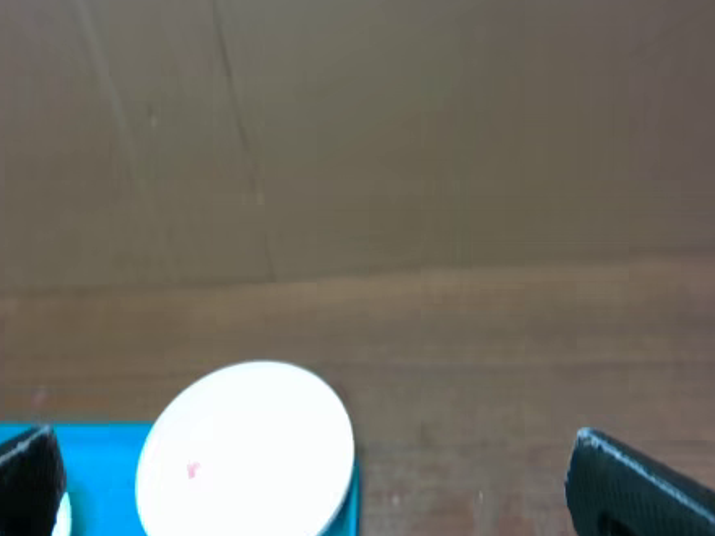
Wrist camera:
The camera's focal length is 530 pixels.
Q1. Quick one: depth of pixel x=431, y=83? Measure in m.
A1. 0.539 m

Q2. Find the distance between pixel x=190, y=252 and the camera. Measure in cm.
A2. 67.4 cm

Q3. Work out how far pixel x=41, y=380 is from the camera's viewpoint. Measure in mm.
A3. 575 mm

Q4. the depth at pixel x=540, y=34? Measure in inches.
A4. 20.0 in

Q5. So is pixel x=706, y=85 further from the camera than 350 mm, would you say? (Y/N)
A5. Y

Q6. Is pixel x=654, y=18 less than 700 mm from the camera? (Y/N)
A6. Y

